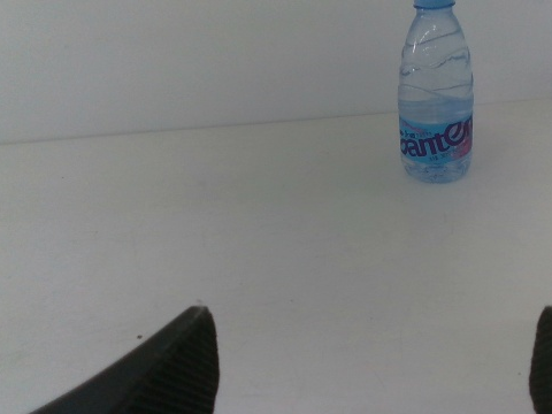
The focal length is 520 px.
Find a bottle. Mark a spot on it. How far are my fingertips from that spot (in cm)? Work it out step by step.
Where the fingertips would meet: pixel (371, 349), depth ≈ 11.9 cm
Bottle: pixel (435, 82), depth ≈ 42.2 cm
Forward = object depth − fingertip depth = 42.2 − 11.9 = 30.3 cm
Right of the fingertips ≈ 7.0 cm
Down from the fingertips ≈ -13.5 cm
Distance = √(forward² + right² + down²) = √(30.3² + 7.0² + (-13.5)²) = 33.9 cm
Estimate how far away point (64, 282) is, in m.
0.40
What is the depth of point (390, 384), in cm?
29.0
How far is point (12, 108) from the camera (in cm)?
62.6
